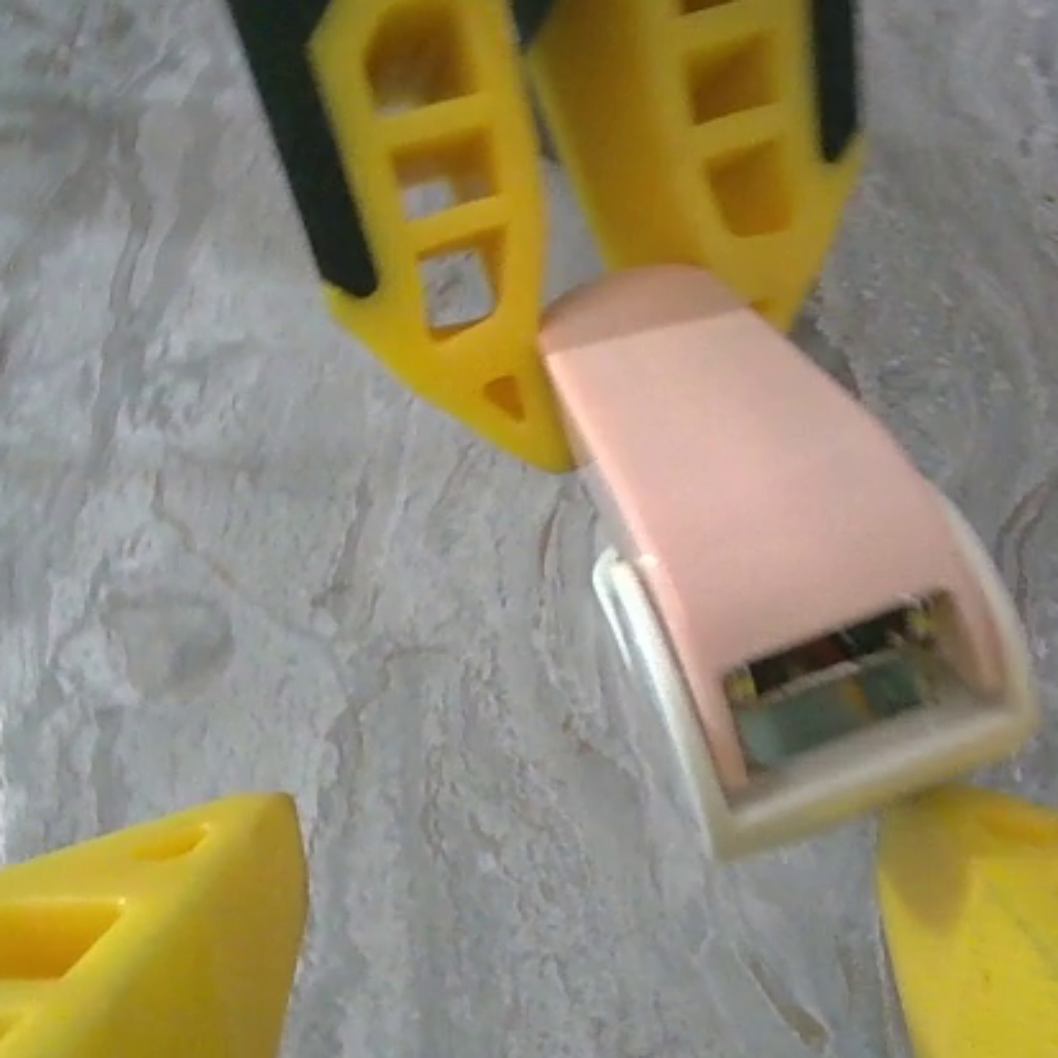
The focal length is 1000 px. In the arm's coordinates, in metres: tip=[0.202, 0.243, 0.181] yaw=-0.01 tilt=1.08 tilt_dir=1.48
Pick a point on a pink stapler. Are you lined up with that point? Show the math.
Pink stapler: at (819, 627)
Going straight down, the gripper lands at: (592, 833)
Offset right in the picture ≈ 0.011 m
Offset up in the picture ≈ 0.004 m
Picture right, in the arm's axes = (cos(yaw), sin(yaw)) = (cos(-0.01), sin(-0.01)) = (1.000, -0.010)
Picture up, in the arm's axes = (-sin(yaw), cos(yaw)) = (0.010, 1.000)
Move = offset right × picture right + offset up × picture up = 0.011 × (1.000, -0.010) + 0.004 × (0.010, 1.000) = (0.011, 0.004) m
New position = tip + move = (0.202, 0.243) + (0.011, 0.004) = (0.213, 0.247) m
Distance to move = √(0.011² + 0.004²) = 0.012 m
Lined up (within 0.02 m)? 0.012 < 0.02, so yes
